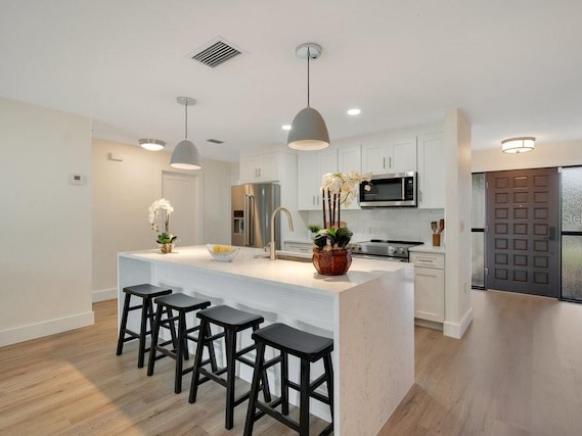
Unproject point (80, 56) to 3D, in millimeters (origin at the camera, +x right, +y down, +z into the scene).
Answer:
(-1489, -1144, 2279)

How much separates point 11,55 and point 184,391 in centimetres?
269

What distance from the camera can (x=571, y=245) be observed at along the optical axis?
15.3 ft

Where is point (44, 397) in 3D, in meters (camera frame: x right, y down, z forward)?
(-1.74, 1.27, 2.28)

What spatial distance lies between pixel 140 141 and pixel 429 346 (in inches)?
161

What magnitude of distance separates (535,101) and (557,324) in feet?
8.57

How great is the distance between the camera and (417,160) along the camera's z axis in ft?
12.7

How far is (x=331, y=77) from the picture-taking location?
8.35ft

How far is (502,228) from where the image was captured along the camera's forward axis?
5171 mm

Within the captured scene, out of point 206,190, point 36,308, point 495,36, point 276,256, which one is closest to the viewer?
point 495,36

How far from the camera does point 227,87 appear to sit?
2.77 metres

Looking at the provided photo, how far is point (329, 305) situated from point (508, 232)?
181 inches

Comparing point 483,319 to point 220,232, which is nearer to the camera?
point 483,319

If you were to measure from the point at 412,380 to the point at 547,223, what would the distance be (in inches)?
158

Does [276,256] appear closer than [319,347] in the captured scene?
No

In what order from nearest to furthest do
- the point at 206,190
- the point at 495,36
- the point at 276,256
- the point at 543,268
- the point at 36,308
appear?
the point at 495,36 → the point at 276,256 → the point at 36,308 → the point at 543,268 → the point at 206,190

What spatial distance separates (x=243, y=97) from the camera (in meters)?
3.00

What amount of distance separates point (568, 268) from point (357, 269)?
4.57 m

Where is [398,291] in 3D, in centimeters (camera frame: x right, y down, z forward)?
(72, 49, 211)

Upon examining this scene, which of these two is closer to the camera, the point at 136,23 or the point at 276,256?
the point at 136,23

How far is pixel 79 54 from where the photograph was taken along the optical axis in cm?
225

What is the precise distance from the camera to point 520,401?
217cm

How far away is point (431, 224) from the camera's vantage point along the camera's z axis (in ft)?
13.6
